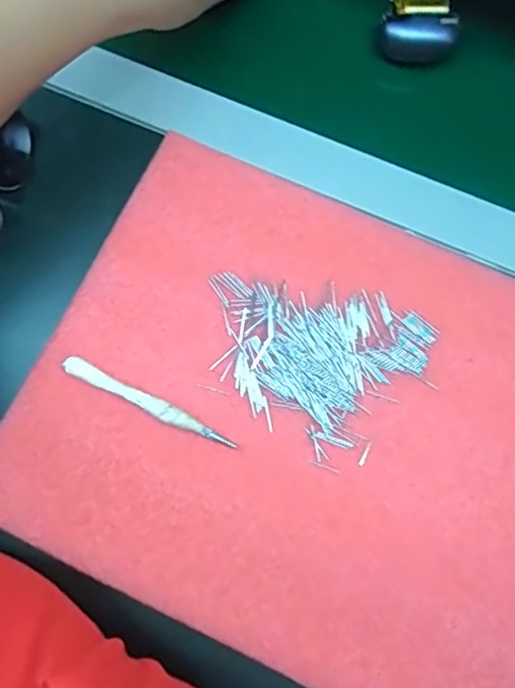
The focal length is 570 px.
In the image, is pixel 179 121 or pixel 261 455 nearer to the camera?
pixel 261 455

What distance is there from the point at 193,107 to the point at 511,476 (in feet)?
1.033

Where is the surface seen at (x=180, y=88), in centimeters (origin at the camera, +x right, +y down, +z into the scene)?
(-5.4, -18.0, 39.8)

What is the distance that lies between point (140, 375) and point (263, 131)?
0.193 meters

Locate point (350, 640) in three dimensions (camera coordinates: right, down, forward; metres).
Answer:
(0.050, 0.159, 0.314)

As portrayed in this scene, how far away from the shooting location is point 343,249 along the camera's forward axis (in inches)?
14.25

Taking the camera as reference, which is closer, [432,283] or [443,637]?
[443,637]

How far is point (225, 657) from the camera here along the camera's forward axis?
318mm

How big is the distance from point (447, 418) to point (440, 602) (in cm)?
10.1

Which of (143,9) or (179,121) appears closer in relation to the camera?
(143,9)

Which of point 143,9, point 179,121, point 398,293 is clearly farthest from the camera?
point 179,121

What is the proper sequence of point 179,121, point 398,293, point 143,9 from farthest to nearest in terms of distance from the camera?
1. point 179,121
2. point 398,293
3. point 143,9

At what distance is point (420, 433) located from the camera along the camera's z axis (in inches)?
13.35

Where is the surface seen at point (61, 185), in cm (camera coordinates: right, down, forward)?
(-12.9, -10.4, 37.5)

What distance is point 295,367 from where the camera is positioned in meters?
0.345

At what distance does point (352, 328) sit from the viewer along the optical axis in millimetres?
350

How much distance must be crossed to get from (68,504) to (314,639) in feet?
0.505

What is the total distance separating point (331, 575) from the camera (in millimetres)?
321

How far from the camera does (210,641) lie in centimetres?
31.9

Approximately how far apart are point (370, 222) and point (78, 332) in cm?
19.6

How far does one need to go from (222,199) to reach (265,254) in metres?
0.048

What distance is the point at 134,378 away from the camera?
13.56 inches

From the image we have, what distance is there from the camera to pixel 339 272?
14.08 inches
